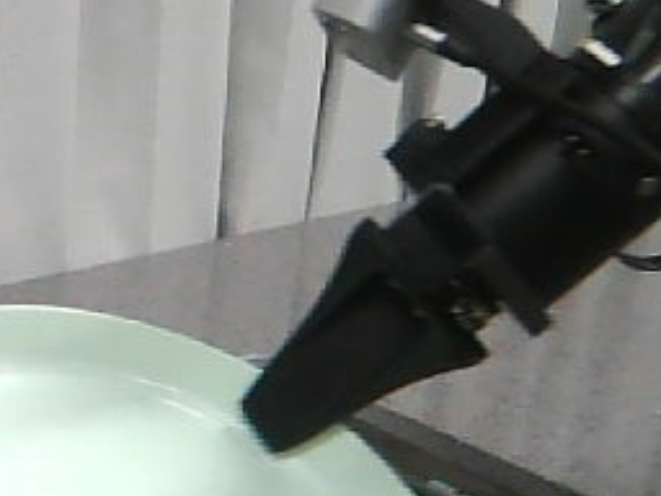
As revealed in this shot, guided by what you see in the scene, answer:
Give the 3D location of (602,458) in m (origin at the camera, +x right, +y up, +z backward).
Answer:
(0.147, -0.115, -0.711)

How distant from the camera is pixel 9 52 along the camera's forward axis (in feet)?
2.635

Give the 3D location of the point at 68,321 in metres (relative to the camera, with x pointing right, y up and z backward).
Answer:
(-0.082, -0.023, -0.393)

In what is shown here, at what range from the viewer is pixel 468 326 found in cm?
39.2

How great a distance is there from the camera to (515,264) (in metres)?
0.375

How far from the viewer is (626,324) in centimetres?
92.4

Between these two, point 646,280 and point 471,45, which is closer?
point 471,45

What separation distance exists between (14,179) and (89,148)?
68mm

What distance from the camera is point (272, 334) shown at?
807mm

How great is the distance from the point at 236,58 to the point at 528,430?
0.383 metres

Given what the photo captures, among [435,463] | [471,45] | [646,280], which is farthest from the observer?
[646,280]

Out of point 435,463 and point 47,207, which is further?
point 47,207

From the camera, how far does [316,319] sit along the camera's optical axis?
0.402 meters

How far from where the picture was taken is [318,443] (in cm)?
41.1

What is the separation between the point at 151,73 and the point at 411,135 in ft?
1.731

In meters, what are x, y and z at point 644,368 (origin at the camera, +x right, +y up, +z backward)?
(0.200, -0.079, -0.848)

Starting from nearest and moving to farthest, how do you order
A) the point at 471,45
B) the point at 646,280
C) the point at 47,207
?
the point at 471,45
the point at 47,207
the point at 646,280

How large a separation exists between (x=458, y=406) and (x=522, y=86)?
0.396 m

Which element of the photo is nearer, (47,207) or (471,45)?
(471,45)

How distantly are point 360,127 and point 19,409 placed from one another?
2.351ft

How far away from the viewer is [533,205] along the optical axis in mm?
372

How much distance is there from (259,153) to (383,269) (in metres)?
0.624

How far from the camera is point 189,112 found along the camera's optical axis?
3.076ft
